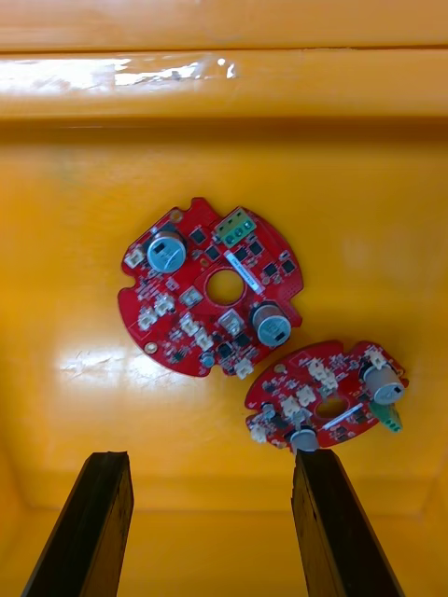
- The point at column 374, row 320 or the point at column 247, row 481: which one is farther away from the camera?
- The point at column 247, row 481
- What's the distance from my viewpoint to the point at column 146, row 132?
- 0.155 m
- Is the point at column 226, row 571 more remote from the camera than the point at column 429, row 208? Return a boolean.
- True
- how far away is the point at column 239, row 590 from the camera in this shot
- 0.223 m
